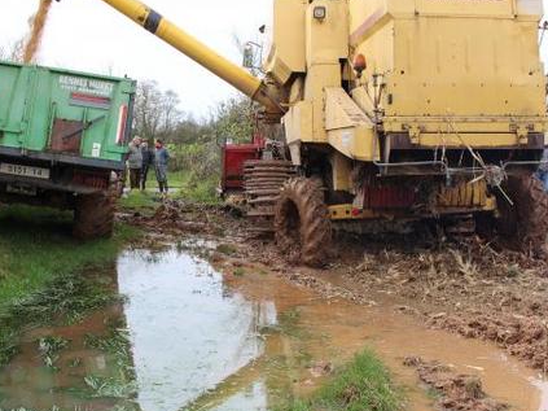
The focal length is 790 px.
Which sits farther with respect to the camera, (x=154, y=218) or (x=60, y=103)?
(x=154, y=218)

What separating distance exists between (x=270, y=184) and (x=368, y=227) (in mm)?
1525

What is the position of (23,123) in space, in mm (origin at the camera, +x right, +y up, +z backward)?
(-2986, 975, -9398)

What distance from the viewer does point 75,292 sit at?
7.88m

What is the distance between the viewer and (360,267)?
8926 mm

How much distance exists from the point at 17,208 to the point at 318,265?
240 inches

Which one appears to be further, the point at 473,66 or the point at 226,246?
the point at 226,246

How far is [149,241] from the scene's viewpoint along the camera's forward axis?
11741mm

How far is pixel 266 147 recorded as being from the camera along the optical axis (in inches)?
505

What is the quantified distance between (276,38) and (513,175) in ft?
11.6

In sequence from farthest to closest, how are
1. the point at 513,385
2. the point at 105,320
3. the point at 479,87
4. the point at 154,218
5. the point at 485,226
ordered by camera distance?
the point at 154,218
the point at 485,226
the point at 479,87
the point at 105,320
the point at 513,385

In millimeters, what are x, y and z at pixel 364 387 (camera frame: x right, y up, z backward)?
(509, -1019, -4445)

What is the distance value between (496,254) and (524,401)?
4.53 m

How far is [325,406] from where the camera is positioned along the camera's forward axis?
438 cm

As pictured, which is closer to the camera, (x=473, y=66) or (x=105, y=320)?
(x=105, y=320)

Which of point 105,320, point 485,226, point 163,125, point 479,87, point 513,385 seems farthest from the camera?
point 163,125

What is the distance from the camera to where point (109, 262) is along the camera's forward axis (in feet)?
32.1

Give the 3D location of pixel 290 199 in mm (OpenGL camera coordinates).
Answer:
(205, 80, -9659)

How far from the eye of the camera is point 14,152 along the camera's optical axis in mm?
9305

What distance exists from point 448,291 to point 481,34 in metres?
2.77

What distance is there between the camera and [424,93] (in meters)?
8.20

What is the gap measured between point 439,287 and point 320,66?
3.33m

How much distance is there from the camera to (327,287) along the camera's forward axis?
8.16 meters
